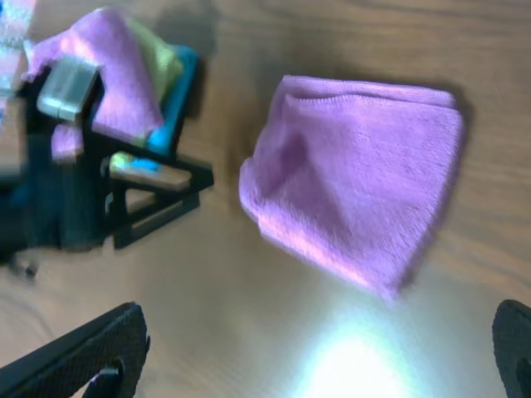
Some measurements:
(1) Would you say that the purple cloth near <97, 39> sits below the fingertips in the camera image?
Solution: no
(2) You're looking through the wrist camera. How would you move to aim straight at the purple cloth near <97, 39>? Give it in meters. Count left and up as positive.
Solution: 0.217, 0.068
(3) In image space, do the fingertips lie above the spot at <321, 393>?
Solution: yes
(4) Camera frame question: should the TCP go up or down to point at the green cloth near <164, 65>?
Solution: up
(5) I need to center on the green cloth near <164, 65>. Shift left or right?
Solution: left
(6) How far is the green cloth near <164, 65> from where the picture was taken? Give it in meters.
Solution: 0.389
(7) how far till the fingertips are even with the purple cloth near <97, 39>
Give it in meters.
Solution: 0.313
